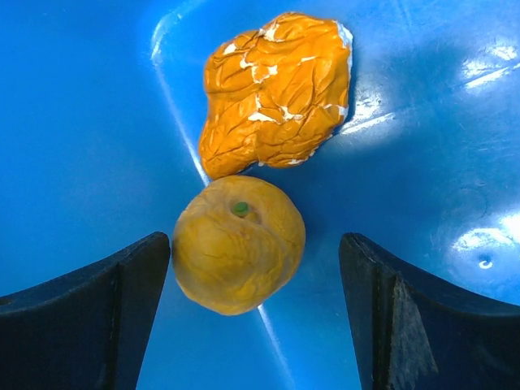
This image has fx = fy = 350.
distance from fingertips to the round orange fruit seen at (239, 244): 0.014 metres
